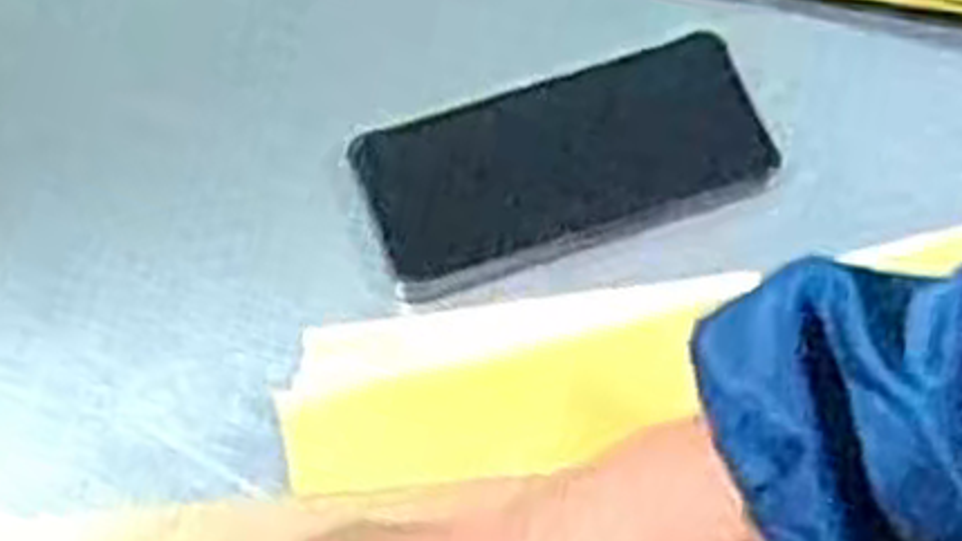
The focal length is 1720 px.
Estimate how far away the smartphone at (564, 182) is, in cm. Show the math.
Opposite edges: (371, 223), (754, 101)
Physical size across the view: about 16.1 cm
Size in pixels = sqrt((754 - 371)^2 + (223 - 101)^2) = 402 px
Depth = focal length * physical size / size in pixels = 1720 * 16.1 / 402 = 68.9 cm
